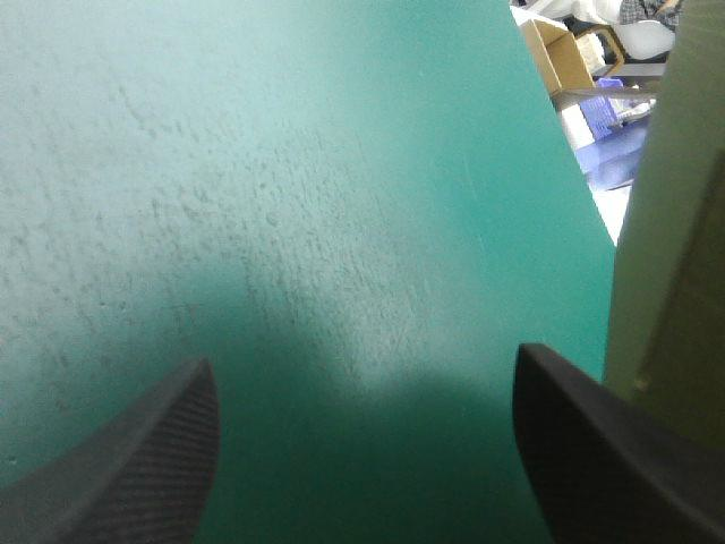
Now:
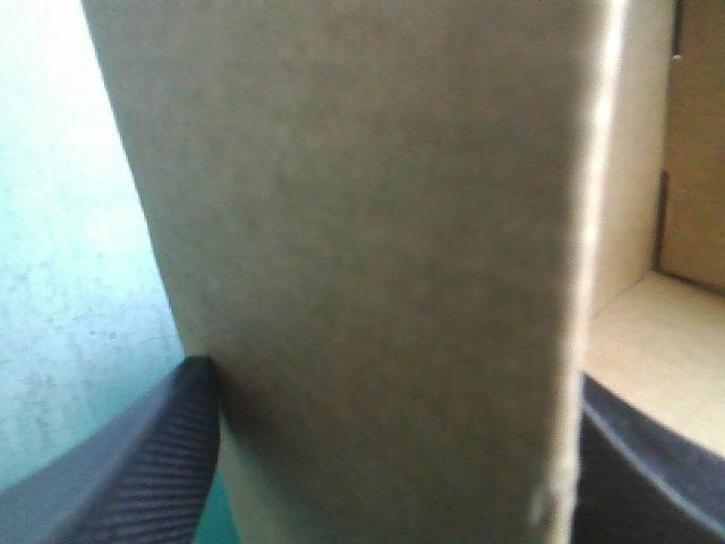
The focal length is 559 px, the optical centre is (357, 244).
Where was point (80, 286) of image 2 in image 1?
[88, 252]
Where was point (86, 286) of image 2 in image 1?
[94, 252]
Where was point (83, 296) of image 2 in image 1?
[92, 263]
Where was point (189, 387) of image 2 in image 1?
on the gripper
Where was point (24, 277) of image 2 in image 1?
[27, 240]
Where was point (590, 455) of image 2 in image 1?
on the gripper
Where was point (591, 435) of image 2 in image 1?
on the gripper
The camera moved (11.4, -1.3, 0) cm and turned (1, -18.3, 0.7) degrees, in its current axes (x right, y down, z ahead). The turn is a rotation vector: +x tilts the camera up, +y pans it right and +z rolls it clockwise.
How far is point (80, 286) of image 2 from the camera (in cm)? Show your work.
Same point in image 1: (88, 252)
Lens distortion: small
Corrected for the turn = (88, 252) rotated by (-1, 18.3, -0.7) degrees = (285, 263)
Shift in x = 285 − 80 = 205 px
Pixels from centre = 285 − 357 = -72 px
Depth = (focal length × move right − pixels from centre × move ahead) / shift = (559 × 11.4 − (-72) × 0) / 205 = (6372.6 − 0) / 205 = 6372.6 / 205 = 31.1 cm
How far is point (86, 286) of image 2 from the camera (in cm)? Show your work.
Same point in image 1: (94, 252)
Lens distortion: small
Corrected for the turn = (94, 252) rotated by (-1, 18.3, -0.7) degrees = (289, 263)
Shift in x = 289 − 86 = 203 px
Pixels from centre = 289 − 357 = -68 px
Depth = (focal length × move right − pixels from centre × move ahead) / shift = (559 × 11.4 − (-68) × 0) / 203 = (6372.6 − 0) / 203 = 6372.6 / 203 = 31.4 cm
